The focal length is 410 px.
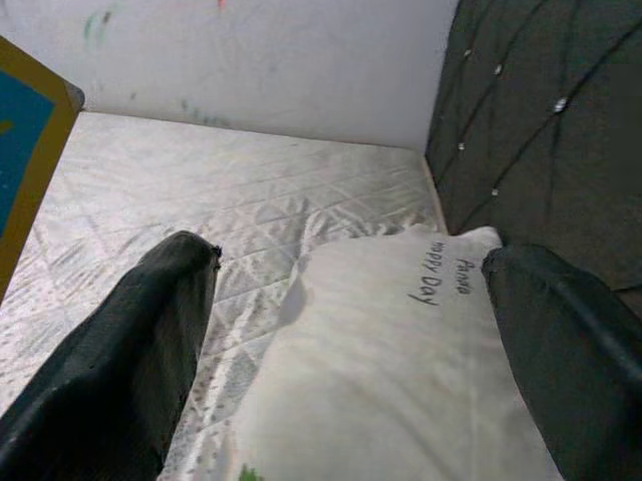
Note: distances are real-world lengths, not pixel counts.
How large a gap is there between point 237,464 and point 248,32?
1236mm

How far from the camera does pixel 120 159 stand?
1.099 meters

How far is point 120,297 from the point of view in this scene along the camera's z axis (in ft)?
0.222

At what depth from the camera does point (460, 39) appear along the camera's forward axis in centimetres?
101.0

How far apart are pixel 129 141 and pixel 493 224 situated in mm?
1054

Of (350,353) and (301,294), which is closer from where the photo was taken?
(350,353)

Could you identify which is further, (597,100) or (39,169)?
(597,100)

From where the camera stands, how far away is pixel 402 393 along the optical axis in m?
0.341

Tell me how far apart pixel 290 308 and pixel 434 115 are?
914 mm

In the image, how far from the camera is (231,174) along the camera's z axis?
1068mm

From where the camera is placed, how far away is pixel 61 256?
727 millimetres

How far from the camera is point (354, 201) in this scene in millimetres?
989

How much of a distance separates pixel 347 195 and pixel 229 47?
666 millimetres

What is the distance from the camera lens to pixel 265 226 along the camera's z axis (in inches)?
34.00

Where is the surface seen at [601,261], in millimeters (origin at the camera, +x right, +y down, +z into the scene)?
(256, 22, 373)

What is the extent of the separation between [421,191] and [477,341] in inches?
27.48

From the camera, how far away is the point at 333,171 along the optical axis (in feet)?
3.706

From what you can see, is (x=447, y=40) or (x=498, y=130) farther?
(x=447, y=40)

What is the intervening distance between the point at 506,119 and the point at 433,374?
18.11 inches

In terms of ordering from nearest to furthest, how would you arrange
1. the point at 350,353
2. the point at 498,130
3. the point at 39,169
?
the point at 39,169 < the point at 350,353 < the point at 498,130

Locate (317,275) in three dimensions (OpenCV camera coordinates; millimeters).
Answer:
(-5, 50, 532)

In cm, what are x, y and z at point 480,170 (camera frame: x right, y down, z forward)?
(28.6, -11.8, 73.0)

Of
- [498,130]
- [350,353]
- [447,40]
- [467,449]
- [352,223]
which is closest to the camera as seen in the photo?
[467,449]
